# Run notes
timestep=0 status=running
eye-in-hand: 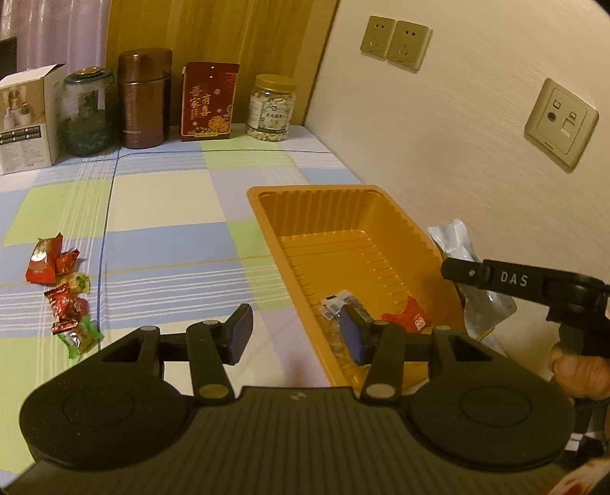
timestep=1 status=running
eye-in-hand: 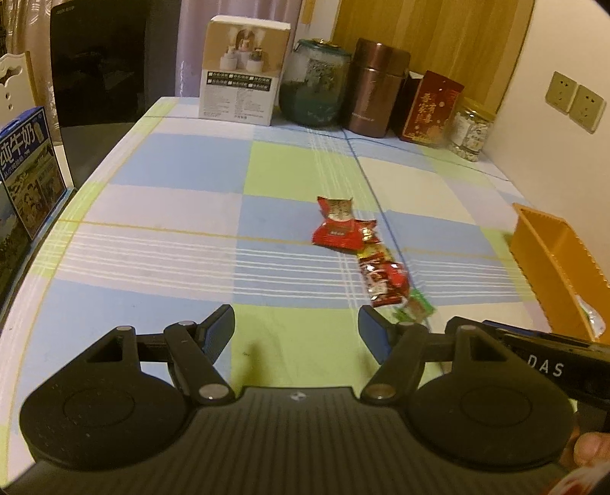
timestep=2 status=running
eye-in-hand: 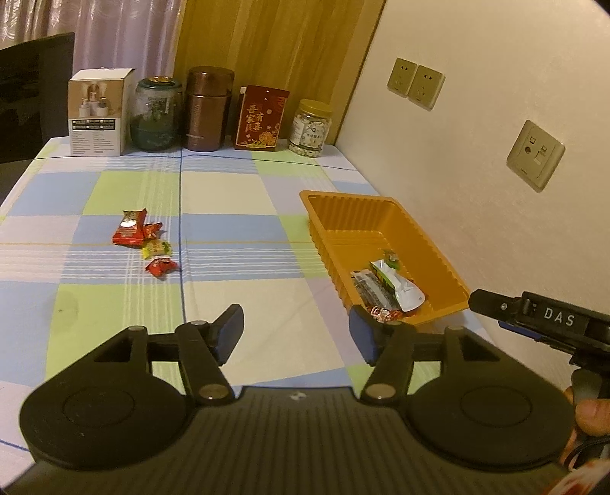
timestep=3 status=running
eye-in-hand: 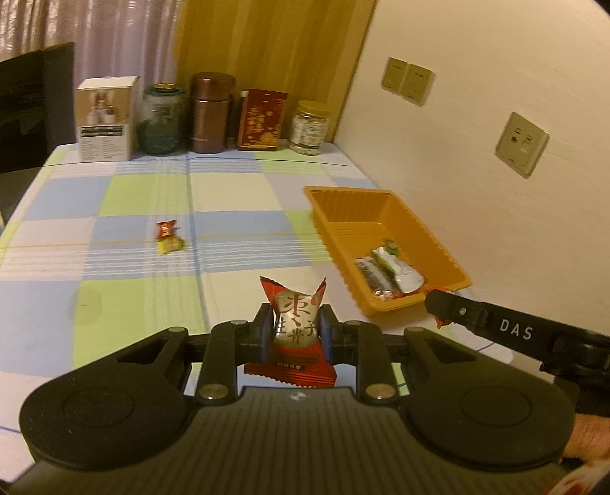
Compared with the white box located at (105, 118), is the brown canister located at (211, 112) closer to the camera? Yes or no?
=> No
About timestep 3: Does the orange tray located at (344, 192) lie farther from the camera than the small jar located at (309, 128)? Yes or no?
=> No
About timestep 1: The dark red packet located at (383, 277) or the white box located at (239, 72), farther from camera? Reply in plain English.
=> The white box, by depth.
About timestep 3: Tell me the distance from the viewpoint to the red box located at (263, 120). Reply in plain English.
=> It's about 26.2 inches away.
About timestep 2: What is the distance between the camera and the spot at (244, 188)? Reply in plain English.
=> That's 21.7 inches.
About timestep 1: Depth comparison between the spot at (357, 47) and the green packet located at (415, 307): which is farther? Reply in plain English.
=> Probably the spot at (357, 47).
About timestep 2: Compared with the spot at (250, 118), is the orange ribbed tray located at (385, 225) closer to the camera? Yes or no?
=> Yes
